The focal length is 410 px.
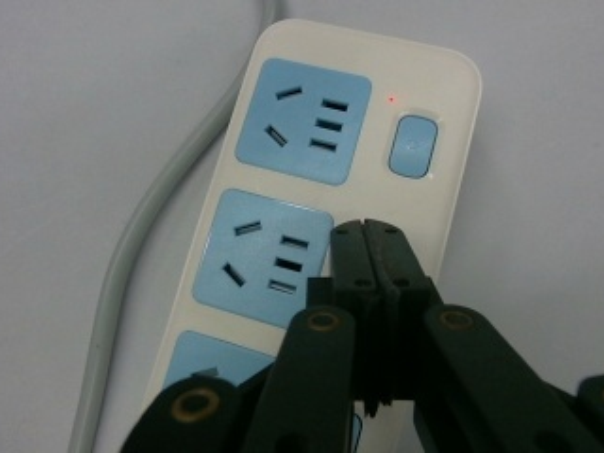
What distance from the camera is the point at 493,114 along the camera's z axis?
142mm

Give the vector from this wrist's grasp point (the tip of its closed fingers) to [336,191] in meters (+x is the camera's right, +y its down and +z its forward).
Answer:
(-0.008, -0.017, 0.004)

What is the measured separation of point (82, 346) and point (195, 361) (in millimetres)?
63

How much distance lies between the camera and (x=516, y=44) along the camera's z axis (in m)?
0.144

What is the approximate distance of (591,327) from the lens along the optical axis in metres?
0.127

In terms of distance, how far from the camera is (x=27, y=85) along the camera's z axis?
0.572 feet

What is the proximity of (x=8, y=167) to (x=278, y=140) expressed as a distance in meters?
0.119

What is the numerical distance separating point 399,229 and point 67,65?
0.152 m

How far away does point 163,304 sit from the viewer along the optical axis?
0.493ft

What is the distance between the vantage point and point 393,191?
11.4cm

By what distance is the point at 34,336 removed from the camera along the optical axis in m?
0.157

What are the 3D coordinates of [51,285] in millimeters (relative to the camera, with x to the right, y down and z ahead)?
(-93, 22, 159)

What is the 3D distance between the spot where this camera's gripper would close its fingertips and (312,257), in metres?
0.015

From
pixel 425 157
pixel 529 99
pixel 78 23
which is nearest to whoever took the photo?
pixel 425 157

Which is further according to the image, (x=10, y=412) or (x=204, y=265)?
(x=10, y=412)

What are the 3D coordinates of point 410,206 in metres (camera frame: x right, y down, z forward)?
(0.030, -0.006, 0.113)

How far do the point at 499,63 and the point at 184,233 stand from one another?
13.1 centimetres

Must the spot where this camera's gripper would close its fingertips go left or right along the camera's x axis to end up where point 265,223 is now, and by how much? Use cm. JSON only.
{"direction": "left", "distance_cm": 2.8}

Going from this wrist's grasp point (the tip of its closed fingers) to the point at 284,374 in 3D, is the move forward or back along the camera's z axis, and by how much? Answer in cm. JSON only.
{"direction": "back", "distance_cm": 5.4}

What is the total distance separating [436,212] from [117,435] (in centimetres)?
13.1

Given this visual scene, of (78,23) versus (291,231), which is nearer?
(291,231)

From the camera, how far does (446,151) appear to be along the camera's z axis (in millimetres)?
114

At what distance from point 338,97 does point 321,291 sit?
6.2 cm

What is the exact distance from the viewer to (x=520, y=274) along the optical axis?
0.435 feet

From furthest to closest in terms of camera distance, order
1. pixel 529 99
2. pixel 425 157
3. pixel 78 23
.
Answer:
pixel 78 23 > pixel 529 99 > pixel 425 157

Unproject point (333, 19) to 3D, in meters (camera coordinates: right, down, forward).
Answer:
(0.012, -0.080, 0.157)

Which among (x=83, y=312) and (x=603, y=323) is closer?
(x=603, y=323)
